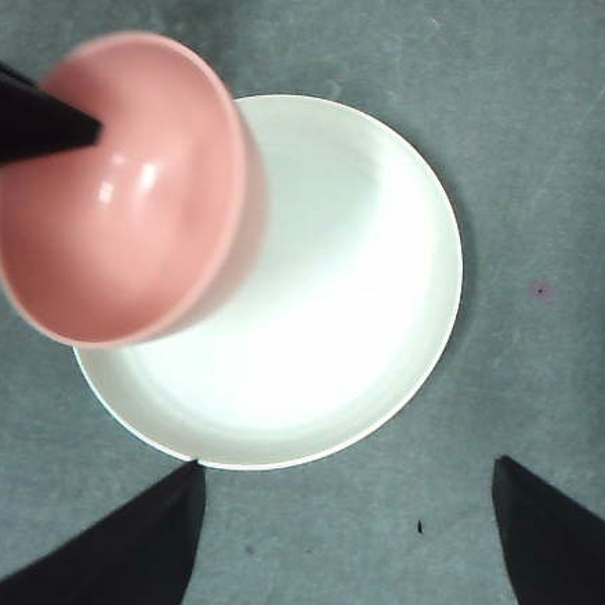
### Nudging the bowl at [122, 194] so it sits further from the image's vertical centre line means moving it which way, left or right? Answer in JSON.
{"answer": "left"}

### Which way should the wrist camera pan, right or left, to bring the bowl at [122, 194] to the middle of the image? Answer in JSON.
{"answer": "left"}

